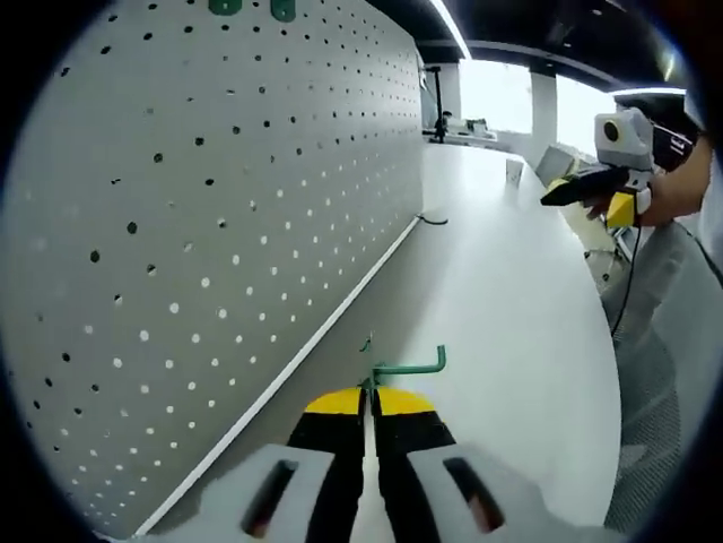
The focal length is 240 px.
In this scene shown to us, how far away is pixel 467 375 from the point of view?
0.632 ft

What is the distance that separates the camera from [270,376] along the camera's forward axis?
0.190 meters

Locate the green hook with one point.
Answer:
[410,369]

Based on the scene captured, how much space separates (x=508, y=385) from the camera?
17.4 centimetres

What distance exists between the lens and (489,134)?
9.555ft

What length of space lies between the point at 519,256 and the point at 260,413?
412mm

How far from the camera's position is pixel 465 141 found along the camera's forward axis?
9.396ft

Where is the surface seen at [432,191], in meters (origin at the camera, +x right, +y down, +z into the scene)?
(0.182, -0.227, 0.601)

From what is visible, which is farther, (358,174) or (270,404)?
(358,174)

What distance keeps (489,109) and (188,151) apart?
6.035 meters

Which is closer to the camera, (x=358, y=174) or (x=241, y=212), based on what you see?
(x=241, y=212)

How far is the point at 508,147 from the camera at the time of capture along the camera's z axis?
12.993 feet

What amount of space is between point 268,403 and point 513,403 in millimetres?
221

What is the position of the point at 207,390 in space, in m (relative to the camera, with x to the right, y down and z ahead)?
(-0.113, 0.082, 0.129)

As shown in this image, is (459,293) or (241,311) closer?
(241,311)

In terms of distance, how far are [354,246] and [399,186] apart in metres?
0.140

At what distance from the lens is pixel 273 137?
13.4cm

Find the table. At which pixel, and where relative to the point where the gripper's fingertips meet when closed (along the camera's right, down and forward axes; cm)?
[508, 294], offset (18.8, -2.6, 14.4)

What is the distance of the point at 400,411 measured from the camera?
0.260 feet
